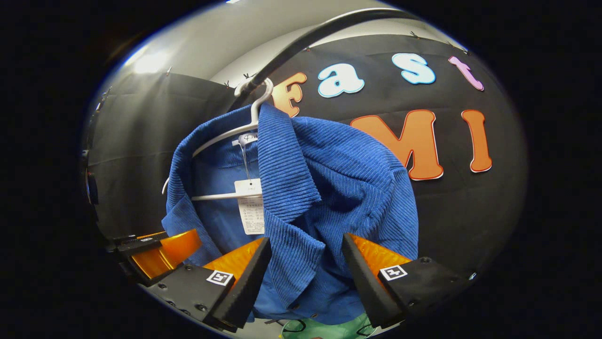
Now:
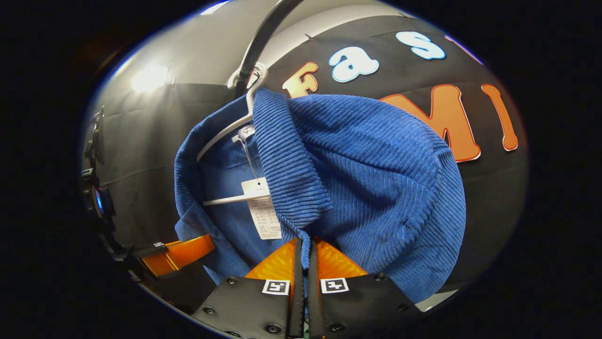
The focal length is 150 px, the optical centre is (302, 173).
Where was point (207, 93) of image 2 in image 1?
[195, 88]
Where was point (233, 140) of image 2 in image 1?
[233, 144]
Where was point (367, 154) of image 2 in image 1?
[343, 167]
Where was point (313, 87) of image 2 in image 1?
[297, 98]
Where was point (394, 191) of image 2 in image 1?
[361, 193]
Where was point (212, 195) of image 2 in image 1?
[202, 191]
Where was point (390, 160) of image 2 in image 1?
[359, 172]
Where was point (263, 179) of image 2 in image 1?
[257, 179]
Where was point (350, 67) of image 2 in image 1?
[336, 83]
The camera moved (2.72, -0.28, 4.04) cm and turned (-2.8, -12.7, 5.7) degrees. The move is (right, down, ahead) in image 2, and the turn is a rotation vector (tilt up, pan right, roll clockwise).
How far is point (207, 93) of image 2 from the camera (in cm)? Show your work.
Match in image 1: (195, 88)
Lens distortion: too large to triangulate
Depth by eye: about 94.1 cm
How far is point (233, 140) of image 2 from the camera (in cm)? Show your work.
Match in image 1: (233, 144)
Lens distortion: too large to triangulate
Depth by eye: about 16.9 cm
